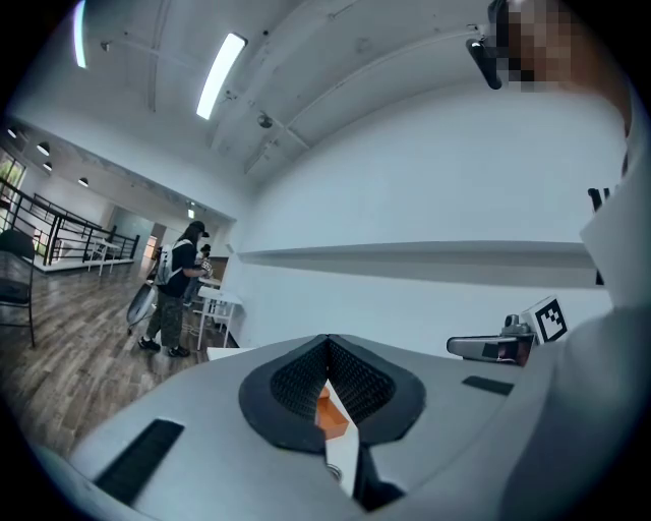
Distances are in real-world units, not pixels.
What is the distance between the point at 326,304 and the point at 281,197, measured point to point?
5.1 feet

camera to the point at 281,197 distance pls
6.4 feet

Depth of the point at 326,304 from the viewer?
3.7 feet

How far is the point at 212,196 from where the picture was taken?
7.7 feet

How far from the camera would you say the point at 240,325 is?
6.7 feet

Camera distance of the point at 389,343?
2.5 feet

